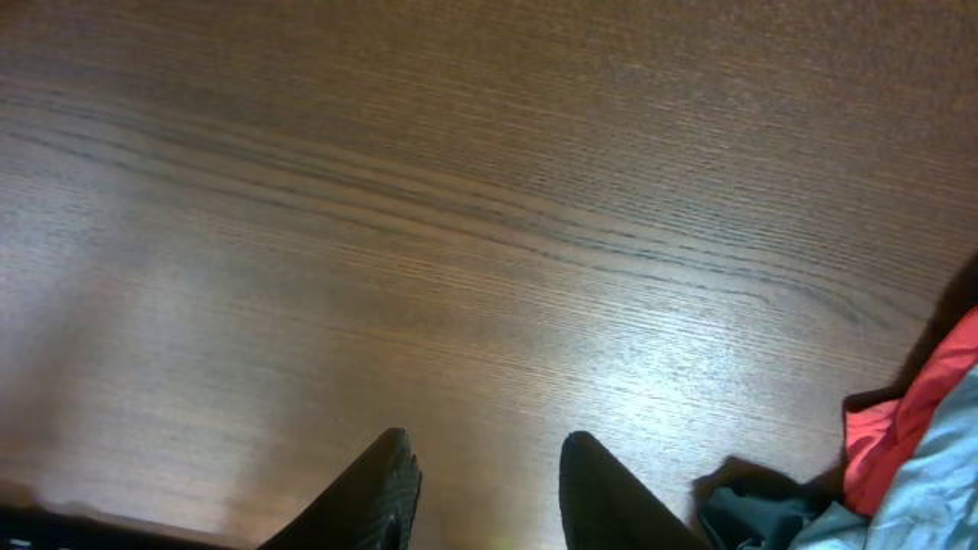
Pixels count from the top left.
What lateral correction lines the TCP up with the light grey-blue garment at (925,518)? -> From here, 9.3 in to the right.
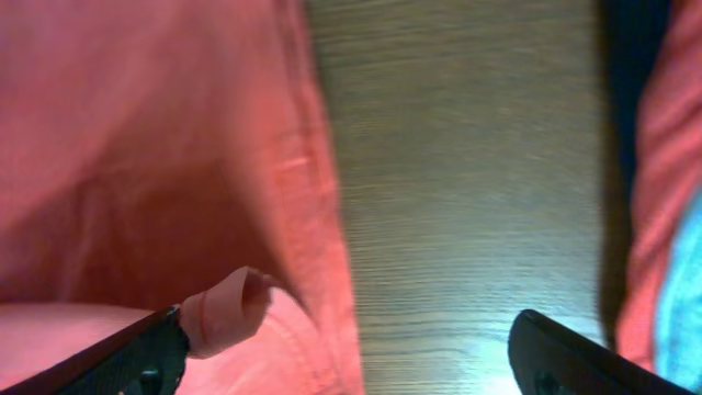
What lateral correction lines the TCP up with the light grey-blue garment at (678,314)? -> From here, 6.4 in to the right.
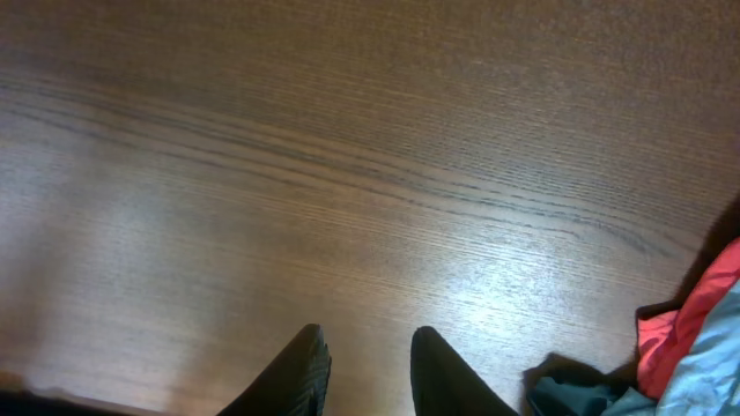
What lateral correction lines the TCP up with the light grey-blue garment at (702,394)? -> From here, 9.3 in to the right.
